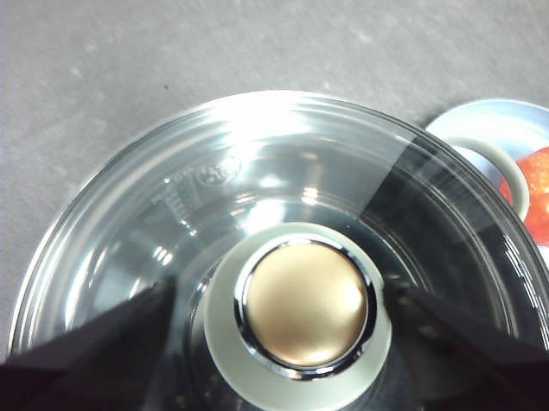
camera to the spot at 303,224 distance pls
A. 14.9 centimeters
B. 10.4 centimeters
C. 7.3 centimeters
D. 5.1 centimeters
A.
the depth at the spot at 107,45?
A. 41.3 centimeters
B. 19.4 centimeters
A.
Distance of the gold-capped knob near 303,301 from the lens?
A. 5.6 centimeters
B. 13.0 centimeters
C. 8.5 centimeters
B.
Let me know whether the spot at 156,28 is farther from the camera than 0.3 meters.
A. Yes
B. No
A.
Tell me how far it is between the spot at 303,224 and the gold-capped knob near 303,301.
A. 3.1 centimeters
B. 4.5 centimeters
A.
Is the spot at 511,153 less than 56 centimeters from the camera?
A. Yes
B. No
A.
